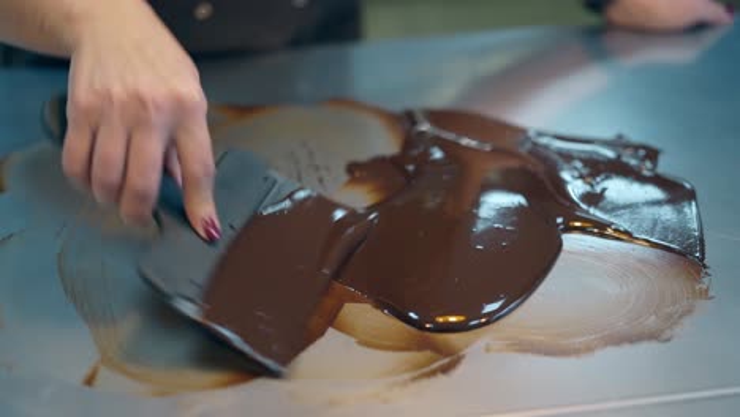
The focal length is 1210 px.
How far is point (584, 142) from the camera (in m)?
1.076
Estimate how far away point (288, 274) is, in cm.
88.3
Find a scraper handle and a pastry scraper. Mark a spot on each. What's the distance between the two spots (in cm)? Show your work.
Scraper handle: pixel (59, 135), depth ≈ 106.6 cm
Pastry scraper: pixel (201, 258), depth ≈ 87.0 cm
Gap across the image ≈ 18.4 cm
Depth gap = 106.6 − 87.0 = 19.6 cm
Straight-line distance = √(gap across the image² + depth gap²) = √(18.4² + 19.6²) = 26.9 cm
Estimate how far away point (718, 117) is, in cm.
113.1
